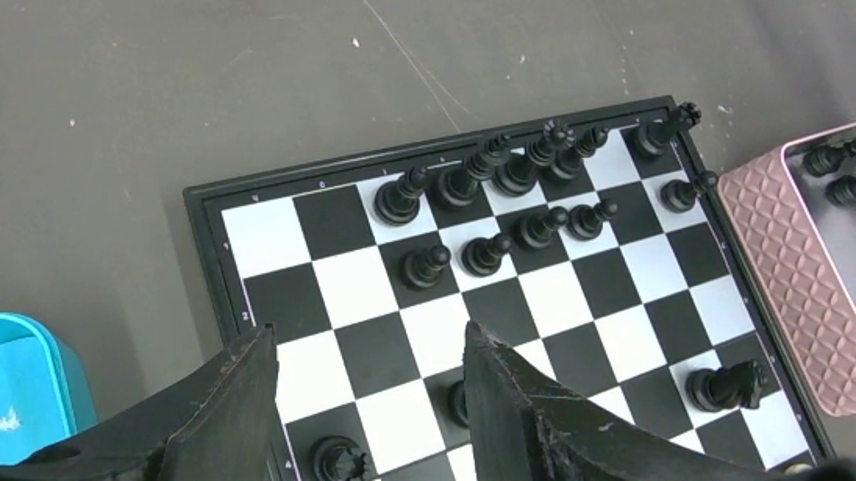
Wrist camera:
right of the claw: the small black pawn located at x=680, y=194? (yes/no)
Yes.
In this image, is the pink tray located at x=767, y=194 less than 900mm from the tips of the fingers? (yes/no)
Yes.
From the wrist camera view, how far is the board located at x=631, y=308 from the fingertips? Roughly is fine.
0.25m.
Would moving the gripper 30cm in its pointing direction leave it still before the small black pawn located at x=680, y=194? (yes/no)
No.
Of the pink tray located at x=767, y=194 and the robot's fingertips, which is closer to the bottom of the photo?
The robot's fingertips.
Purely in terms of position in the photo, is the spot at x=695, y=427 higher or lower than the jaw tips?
Lower.
